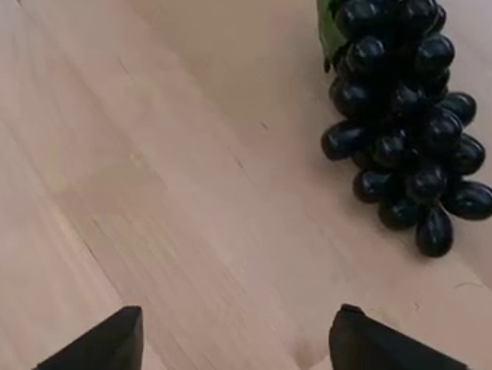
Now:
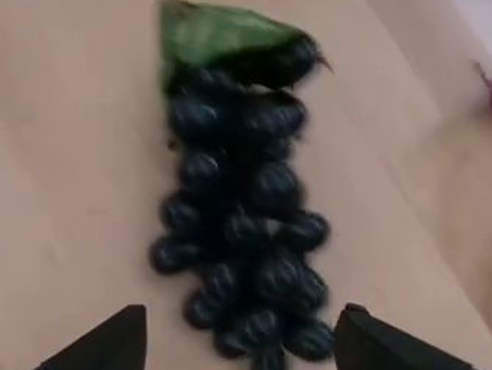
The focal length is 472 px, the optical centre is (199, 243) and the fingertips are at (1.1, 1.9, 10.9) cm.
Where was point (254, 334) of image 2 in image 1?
[424, 185]
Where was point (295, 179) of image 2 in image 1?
[450, 46]
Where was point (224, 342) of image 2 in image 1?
[391, 212]
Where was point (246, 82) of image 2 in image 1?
out of view
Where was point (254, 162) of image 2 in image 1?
[410, 51]
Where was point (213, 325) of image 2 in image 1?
[382, 197]
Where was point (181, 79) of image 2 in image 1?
[340, 0]
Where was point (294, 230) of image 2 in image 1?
[447, 104]
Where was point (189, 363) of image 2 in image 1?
[360, 242]
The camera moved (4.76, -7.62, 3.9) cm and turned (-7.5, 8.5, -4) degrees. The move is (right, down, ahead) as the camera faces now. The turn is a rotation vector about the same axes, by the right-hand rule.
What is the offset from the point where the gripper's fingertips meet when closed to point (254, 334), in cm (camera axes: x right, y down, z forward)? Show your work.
Same point in image 1: (424, 185)
Lens distortion: small
Corrected for the turn = (424, 185) rotated by (7.5, -8.5, 4) degrees = (352, 139)
Shift in y = 139 - 334 = -195 px
Pixels from centre = 139 - 243 = -104 px
Depth = (focal length * move down - pixels from centre * move ahead) / shift = (472 * (-7.62) - (-104) * 3.9) / (-195) = (-3596.64 - (-405.6)) / (-195) = -3191.04 / (-195) = 16.4 cm
Right of the camera = (x - centre x) * depth / focal length = (254 - 199) * 16.4 / 472 = 1.9 cm
Down from the camera = (y - centre y) * depth / focal length = (334 - 243) * 16.4 / 472 = 3.2 cm
From the fingertips = (right, down, depth) - fingertips = (1.9, 3.2, 16.4) - (1.1, 1.9, 10.9) = (0.8, 1.3, 5.5) cm
Would the fingertips close on that exact spot? no
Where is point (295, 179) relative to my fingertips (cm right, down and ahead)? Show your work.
Same point in image 1: (450, 46)
Lens distortion: small
Corrected for the turn = (450, 46) rotated by (7.5, -8.5, 4) degrees = (393, 2)
Shift in y = 2 - 179 = -177 px
Pixels from centre = 2 - 243 = -241 px
Depth = (focal length * move down - pixels from centre * move ahead) / shift = (472 * (-7.62) - (-241) * 3.9) / (-177) = (-3596.64 - (-939.9)) / (-177) = -2656.74 / (-177) = 15.0 cm
Right of the camera = (x - centre x) * depth / focal length = (295 - 199) * 15.0 / 472 = 3.1 cm
Down from the camera = (y - centre y) * depth / focal length = (179 - 243) * 15.0 / 472 = -2.0 cm
From the fingertips = (right, down, depth) - fingertips = (3.1, -2.0, 15.0) - (1.1, 1.9, 10.9) = (2.0, -3.9, 4.1) cm
Would the fingertips close on that exact spot? no
